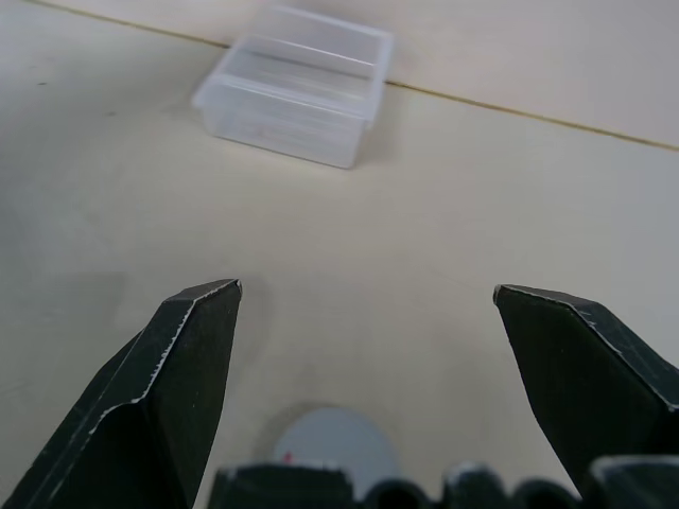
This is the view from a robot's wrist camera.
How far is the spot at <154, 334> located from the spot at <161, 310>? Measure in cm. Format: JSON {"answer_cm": 0.7}
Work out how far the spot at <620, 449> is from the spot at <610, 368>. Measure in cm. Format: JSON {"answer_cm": 1.2}
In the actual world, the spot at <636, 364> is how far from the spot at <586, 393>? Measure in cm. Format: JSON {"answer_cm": 1.1}
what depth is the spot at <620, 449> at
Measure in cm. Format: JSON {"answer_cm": 6.3}
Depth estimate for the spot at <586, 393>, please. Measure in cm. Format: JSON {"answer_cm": 7.0}
